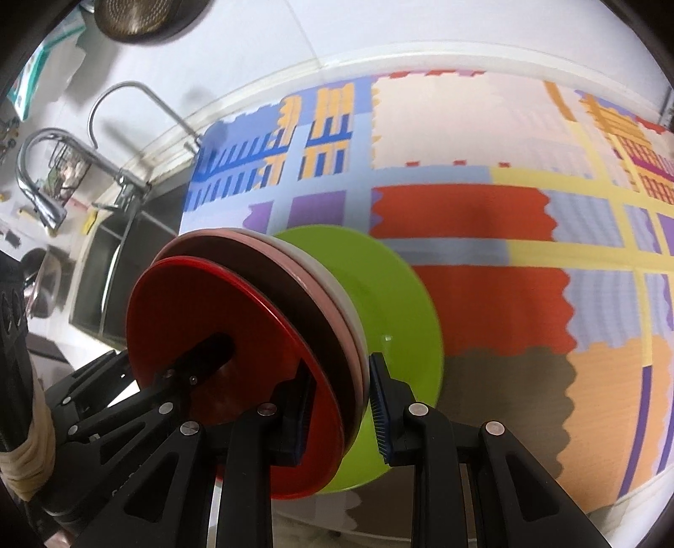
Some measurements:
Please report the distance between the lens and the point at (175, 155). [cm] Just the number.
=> 44.6
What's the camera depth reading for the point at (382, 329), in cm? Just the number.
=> 18.1
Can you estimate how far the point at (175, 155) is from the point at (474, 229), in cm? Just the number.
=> 61.0
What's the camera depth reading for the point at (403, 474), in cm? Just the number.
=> 15.8
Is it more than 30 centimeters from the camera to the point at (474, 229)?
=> Nope.
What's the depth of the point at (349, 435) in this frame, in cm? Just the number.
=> 9.2
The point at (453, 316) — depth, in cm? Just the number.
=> 18.4
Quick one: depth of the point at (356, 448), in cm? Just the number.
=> 16.0
